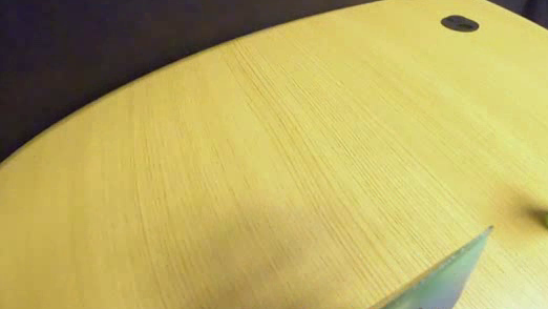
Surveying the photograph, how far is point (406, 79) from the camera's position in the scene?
31.3 cm

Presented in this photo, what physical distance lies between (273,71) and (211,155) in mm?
130

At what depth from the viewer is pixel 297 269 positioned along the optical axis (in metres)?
0.208

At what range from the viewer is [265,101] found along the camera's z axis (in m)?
0.327

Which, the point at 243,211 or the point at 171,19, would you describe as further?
the point at 171,19

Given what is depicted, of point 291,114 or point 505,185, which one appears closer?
point 505,185

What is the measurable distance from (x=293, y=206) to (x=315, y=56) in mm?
212

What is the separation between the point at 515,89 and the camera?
0.282m

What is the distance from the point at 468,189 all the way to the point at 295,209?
13.0 centimetres

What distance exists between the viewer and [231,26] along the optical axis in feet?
1.296

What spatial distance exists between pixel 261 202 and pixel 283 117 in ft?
0.318

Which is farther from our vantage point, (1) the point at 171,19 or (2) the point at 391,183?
(1) the point at 171,19

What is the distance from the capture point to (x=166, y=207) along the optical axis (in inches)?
10.46

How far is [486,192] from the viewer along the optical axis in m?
0.210

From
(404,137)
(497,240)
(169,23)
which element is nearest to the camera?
(497,240)

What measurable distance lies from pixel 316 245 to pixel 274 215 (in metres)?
0.040

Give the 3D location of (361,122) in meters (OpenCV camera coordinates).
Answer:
(0.075, -0.032, 0.283)

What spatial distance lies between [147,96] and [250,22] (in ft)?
0.526

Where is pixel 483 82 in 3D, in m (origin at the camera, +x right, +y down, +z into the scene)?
(0.212, -0.091, 0.294)

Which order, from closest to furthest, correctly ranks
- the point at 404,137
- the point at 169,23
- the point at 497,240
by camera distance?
the point at 497,240
the point at 404,137
the point at 169,23

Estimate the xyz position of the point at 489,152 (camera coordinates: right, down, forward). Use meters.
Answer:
(0.174, -0.003, 0.232)

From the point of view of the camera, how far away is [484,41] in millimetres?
354

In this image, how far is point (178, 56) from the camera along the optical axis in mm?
404
